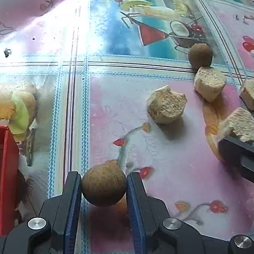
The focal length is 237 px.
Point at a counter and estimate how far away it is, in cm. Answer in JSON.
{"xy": [44, 34], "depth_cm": 19.7}
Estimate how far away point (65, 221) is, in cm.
8.1
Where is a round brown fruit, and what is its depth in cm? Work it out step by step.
Position in the image: (104, 189)
Endpoints: (96, 164), (111, 205)
Apparent size = sqrt((111 - 96)**2 + (205 - 164)**2) = 44 px
True size ~ 2.2 cm
Depth = focal length * true size / apparent size = 237 * 2.2 / 44 = 11.9 cm
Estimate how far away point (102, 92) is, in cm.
16.9
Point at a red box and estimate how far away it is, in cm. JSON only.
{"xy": [7, 177], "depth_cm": 11.0}
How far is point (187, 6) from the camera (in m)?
0.24
